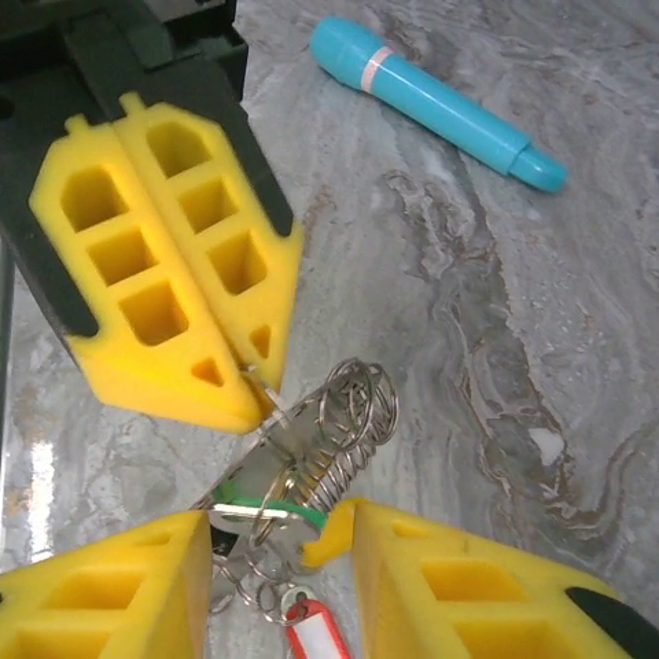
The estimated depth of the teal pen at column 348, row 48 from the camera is 43.2cm.
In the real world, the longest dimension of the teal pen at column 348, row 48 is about 23.4cm.
